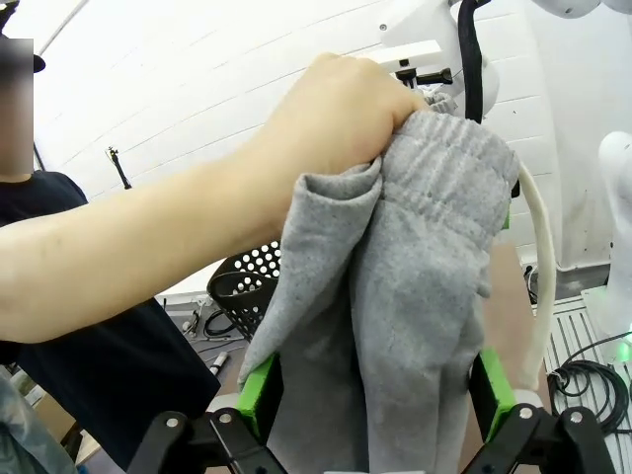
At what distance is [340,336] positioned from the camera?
0.132 metres

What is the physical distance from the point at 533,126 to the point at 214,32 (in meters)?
1.710

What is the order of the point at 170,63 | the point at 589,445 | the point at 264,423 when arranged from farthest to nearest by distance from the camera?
the point at 170,63 > the point at 264,423 > the point at 589,445

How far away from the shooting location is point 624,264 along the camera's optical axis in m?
0.471

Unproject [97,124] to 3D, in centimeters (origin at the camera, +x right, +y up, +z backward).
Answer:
(-155.0, 82.7, -211.7)

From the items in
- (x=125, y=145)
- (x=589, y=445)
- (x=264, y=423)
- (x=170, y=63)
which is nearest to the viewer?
(x=589, y=445)

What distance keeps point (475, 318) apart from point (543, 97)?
5.743ft

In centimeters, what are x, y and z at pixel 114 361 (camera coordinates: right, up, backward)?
(-32.3, -19.4, -48.7)

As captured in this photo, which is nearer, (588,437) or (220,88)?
(588,437)

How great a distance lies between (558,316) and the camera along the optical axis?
0.647m

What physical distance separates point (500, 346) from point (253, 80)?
1720mm

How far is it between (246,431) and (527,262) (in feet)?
6.468

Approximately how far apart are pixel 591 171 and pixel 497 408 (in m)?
1.892

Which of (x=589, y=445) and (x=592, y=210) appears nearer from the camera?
(x=589, y=445)

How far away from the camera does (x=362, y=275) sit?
11.8 cm

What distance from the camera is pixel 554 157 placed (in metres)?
1.453

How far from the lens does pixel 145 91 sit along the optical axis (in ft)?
6.259

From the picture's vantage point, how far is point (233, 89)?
1789 millimetres

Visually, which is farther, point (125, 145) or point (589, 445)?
point (125, 145)

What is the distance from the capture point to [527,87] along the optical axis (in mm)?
1359

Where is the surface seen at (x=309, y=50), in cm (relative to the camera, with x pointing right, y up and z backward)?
(-2.9, 95.4, -161.9)

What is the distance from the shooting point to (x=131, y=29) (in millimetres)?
1694

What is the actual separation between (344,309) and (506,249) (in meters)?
0.739
